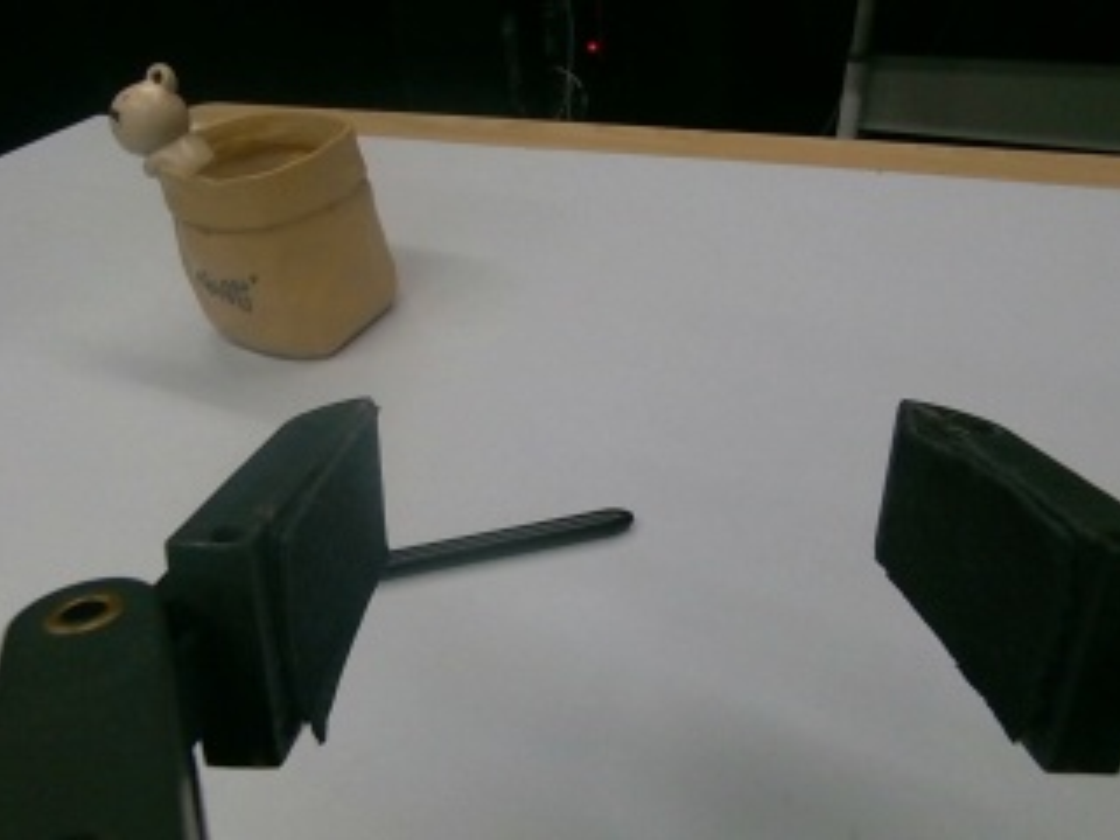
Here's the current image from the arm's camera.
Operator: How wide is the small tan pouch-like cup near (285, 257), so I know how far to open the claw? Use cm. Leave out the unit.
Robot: 7.5
